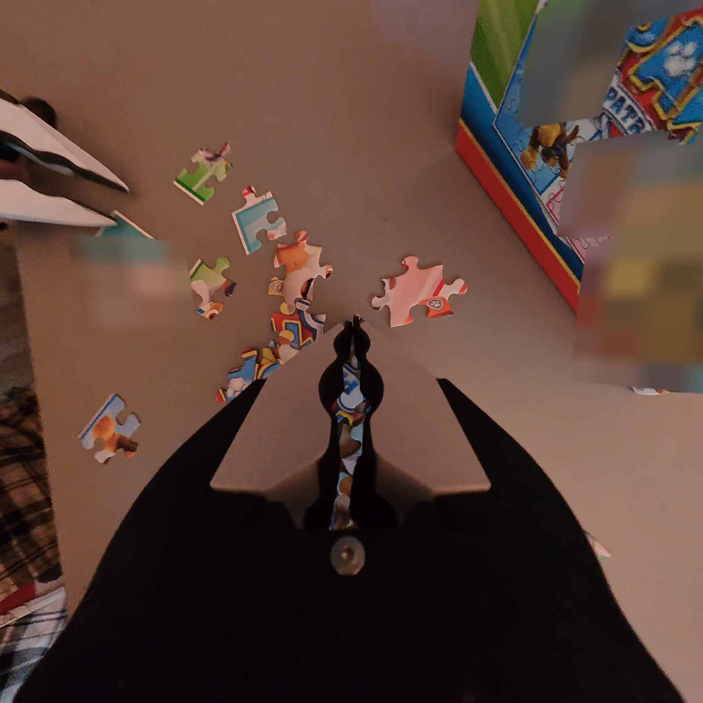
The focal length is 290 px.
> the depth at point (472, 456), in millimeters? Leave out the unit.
71
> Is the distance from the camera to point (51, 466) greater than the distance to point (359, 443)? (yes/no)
Yes.
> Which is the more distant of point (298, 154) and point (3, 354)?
point (3, 354)
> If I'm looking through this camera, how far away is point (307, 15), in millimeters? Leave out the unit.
235
